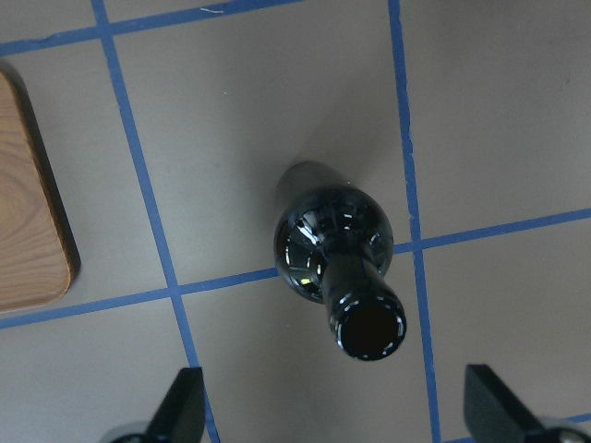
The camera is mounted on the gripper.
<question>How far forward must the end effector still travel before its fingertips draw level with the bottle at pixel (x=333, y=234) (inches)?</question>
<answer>3 in</answer>
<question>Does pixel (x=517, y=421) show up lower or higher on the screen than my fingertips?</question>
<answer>Lower</answer>
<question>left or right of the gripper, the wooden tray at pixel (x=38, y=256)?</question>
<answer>Left</answer>
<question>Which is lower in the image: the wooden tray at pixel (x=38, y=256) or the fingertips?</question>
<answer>The fingertips</answer>
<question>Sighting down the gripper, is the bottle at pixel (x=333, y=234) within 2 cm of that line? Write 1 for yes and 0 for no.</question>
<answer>0</answer>
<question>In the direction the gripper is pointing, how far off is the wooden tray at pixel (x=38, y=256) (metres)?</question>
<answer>0.24 m</answer>
